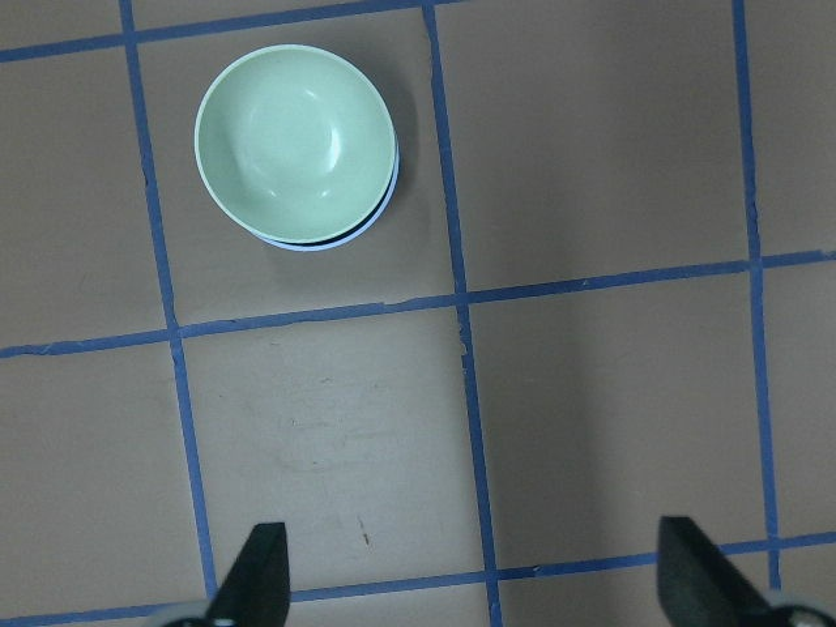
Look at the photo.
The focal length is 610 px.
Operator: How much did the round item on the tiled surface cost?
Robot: The photo can't tell
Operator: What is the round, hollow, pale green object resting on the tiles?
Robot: A bowl
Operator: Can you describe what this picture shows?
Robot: A pale green bowl, with a bluish rim showing beneath it, sits on a grey-beige tiled surface with blue lines, while two dark gripper fingers show at the bottom edge.
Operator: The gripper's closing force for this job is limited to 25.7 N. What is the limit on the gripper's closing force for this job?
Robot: The closing force is limited to 25.7 N.
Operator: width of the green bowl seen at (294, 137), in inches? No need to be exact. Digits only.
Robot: 6
